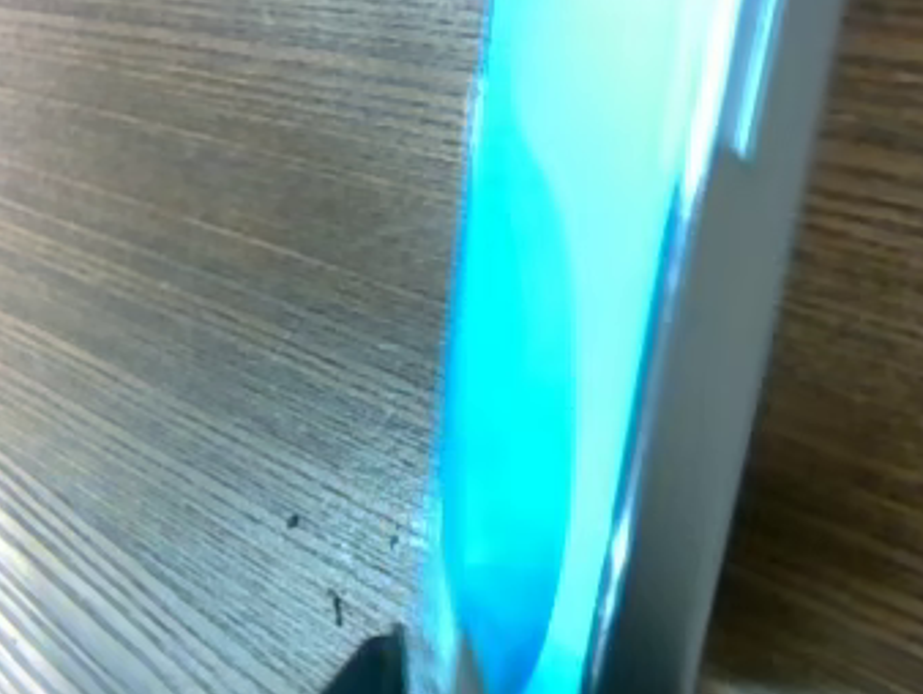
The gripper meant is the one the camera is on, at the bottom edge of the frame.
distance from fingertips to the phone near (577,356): 0.038 meters.
